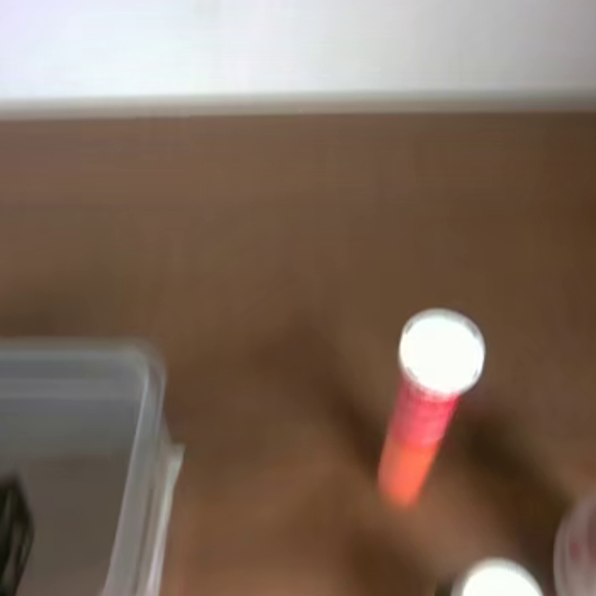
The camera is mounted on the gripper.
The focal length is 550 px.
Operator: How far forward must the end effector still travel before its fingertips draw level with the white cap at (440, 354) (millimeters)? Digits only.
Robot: 124
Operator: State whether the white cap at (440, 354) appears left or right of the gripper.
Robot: right
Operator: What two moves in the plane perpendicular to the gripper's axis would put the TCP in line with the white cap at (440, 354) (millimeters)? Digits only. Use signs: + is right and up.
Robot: [59, -41]
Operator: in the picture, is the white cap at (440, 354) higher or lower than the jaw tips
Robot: higher
